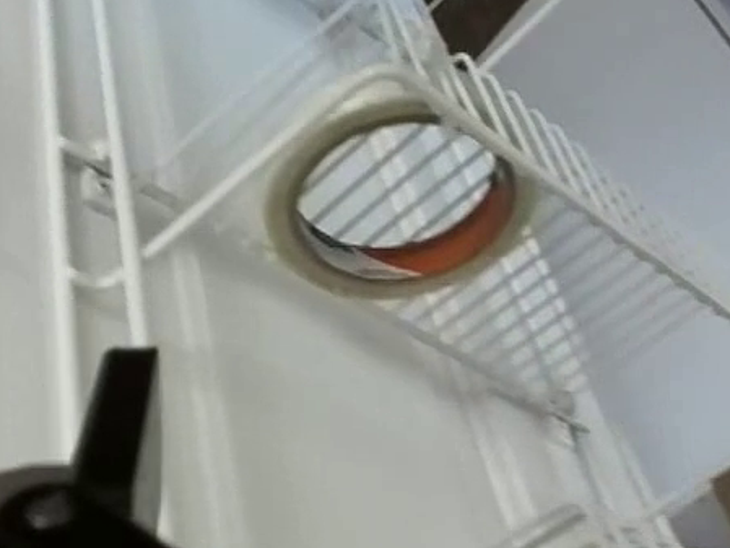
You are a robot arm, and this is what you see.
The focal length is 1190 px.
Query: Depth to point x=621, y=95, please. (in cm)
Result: about 153.3cm
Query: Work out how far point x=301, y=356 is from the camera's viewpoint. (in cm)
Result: about 45.0cm
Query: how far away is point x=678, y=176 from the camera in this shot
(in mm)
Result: about 1415mm
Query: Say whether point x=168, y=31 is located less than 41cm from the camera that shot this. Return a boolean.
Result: false
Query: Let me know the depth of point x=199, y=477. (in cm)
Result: about 36.4cm
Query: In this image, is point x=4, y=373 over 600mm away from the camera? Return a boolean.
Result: false
